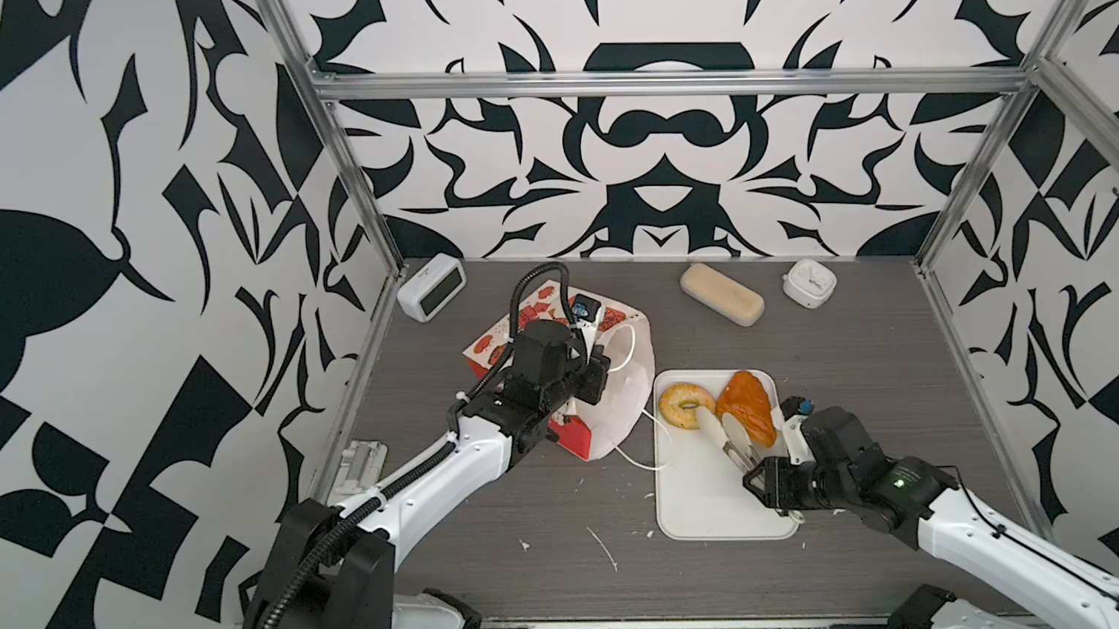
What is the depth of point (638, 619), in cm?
78.5
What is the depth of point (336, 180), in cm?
106.1
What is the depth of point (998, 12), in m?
0.89
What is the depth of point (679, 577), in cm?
82.1
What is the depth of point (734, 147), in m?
1.07
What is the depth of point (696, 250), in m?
1.26
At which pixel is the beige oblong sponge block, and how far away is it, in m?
(722, 294), 1.127 m
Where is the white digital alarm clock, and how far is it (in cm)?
(440, 282), 110.0 cm
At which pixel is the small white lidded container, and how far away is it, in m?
(807, 281), 1.153 m
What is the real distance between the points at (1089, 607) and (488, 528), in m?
0.73
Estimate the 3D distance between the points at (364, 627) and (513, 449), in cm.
21.7
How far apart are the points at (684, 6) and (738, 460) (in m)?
0.70
